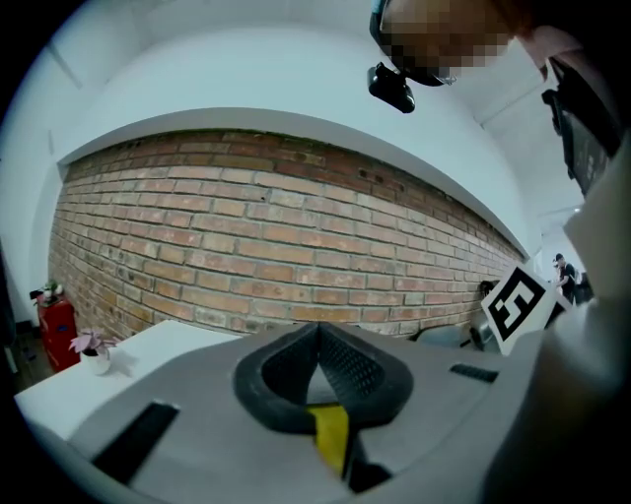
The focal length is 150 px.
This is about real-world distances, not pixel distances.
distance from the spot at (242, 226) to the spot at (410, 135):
68.1 cm
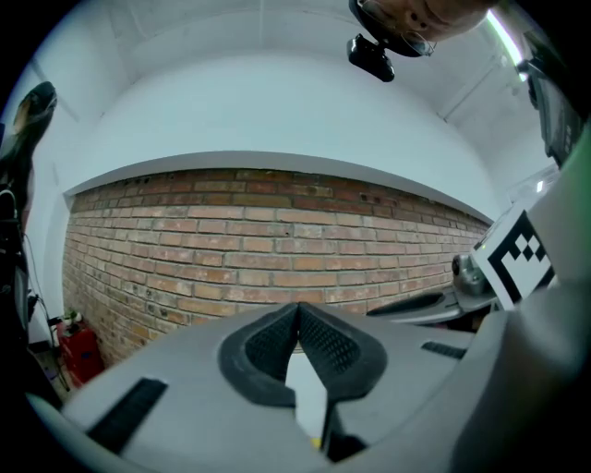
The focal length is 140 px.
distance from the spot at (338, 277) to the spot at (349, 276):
4.5 cm
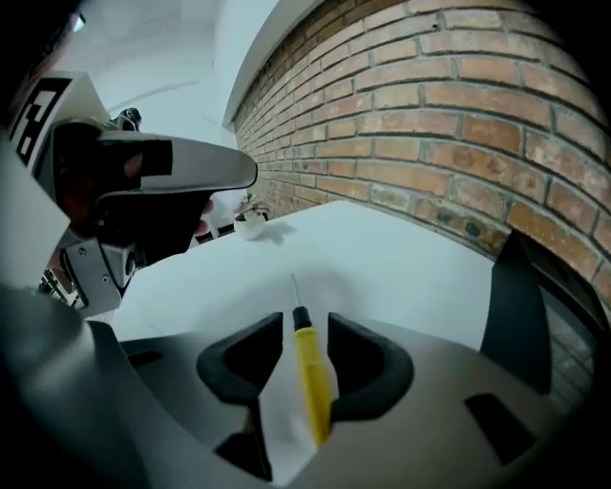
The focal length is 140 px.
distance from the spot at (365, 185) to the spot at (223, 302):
39.4 cm
